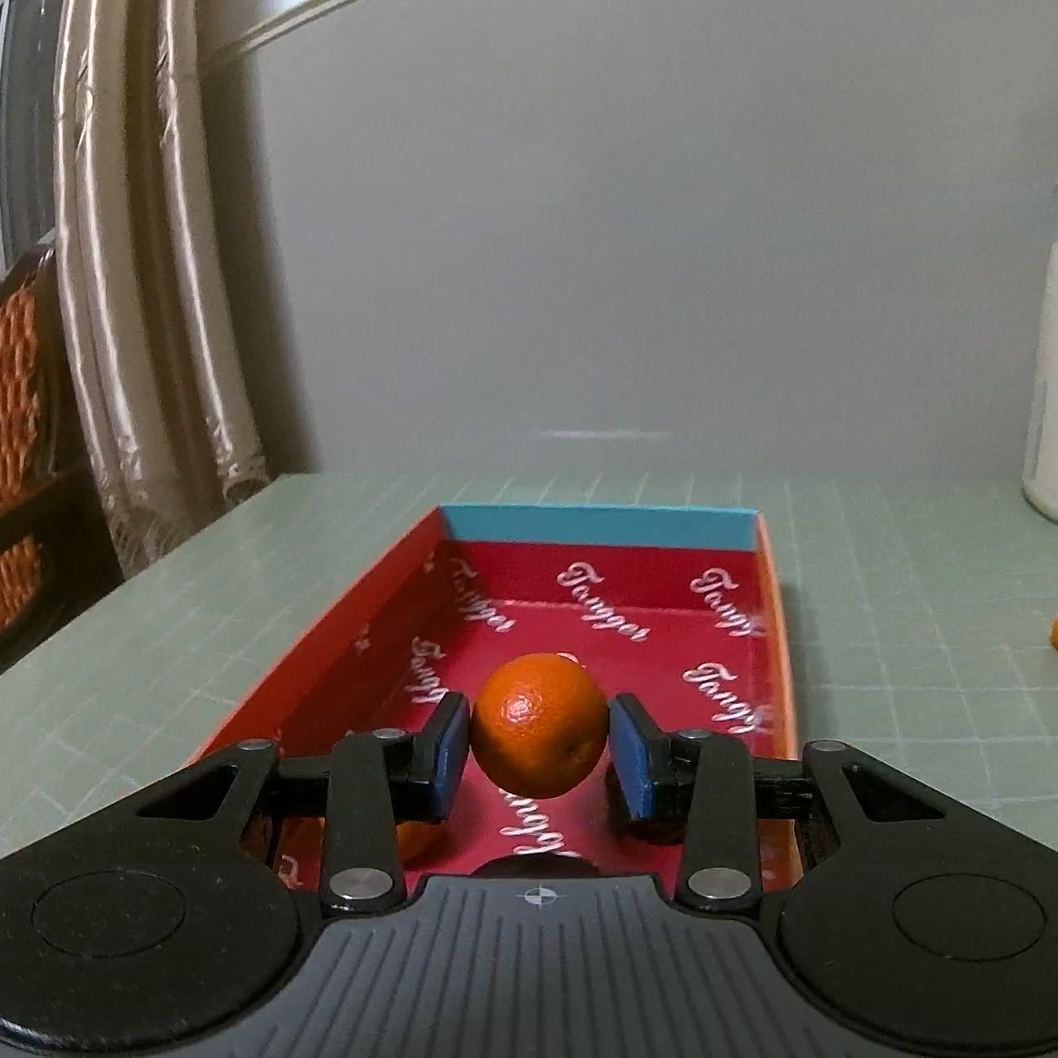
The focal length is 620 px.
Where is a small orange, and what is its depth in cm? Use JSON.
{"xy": [539, 728], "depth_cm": 13.5}
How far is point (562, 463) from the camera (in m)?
0.579
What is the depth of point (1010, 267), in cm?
35.6
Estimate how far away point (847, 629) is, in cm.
28.4
